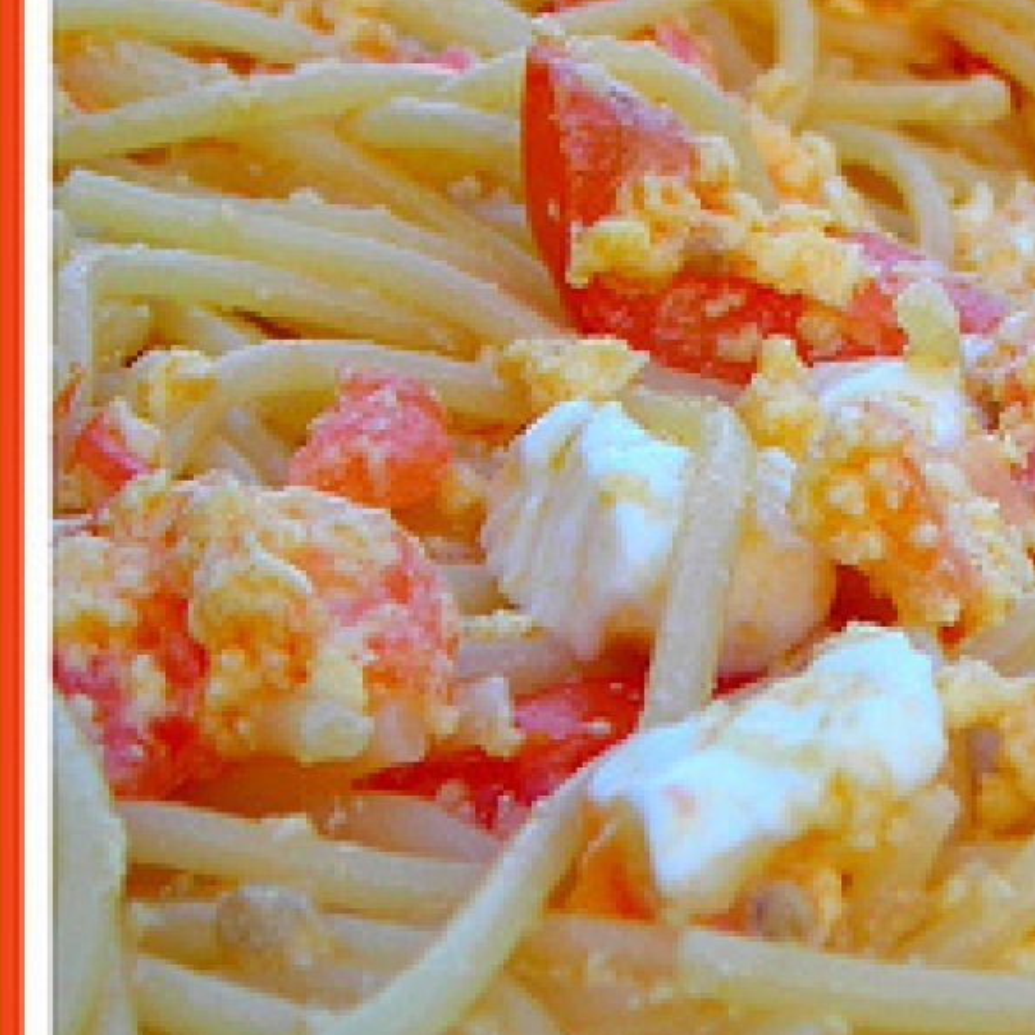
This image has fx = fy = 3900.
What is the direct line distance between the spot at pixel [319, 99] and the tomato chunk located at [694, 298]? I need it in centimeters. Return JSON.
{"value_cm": 3.9}

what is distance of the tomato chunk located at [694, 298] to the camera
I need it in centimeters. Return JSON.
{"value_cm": 27.9}

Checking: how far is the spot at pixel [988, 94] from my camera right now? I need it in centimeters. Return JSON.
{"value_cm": 32.9}

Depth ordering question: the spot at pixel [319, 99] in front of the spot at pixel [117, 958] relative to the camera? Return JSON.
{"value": false}

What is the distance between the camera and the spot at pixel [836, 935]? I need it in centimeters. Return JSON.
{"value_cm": 24.0}

